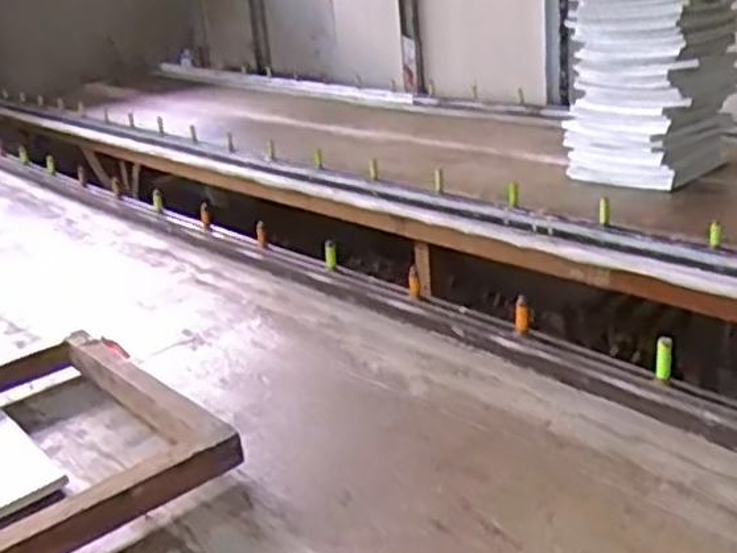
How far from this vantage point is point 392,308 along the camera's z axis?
1.185 m

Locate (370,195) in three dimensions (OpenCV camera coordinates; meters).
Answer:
(0.004, -0.173, 1.784)

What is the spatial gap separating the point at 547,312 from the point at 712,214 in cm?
60.7

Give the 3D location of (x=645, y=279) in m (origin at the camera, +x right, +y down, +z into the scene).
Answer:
(0.427, 0.004, 1.276)

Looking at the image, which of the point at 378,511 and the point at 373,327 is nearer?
the point at 378,511

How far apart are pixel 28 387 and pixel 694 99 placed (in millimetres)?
1269

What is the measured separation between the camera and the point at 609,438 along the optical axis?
33.16 inches

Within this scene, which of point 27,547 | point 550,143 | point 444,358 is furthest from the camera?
point 550,143

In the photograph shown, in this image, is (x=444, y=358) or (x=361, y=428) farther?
(x=444, y=358)

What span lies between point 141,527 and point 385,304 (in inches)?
19.89

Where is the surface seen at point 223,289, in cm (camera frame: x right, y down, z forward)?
(-23.2, 2.1, 134.4)

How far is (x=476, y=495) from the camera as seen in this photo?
0.774m

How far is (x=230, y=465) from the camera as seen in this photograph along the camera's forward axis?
841 mm

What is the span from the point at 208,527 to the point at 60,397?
35.9 cm

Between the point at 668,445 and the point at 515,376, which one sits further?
the point at 515,376

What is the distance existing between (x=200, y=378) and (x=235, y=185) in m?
1.177

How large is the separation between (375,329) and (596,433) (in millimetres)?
370

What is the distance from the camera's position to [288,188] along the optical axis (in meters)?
1.997

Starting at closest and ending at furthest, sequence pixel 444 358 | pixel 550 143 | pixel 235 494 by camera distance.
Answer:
pixel 235 494
pixel 444 358
pixel 550 143

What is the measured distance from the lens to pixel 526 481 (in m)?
0.791

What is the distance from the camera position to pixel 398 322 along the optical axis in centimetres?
115.1

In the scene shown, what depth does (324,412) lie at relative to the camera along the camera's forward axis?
0.945m

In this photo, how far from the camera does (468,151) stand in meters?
2.018
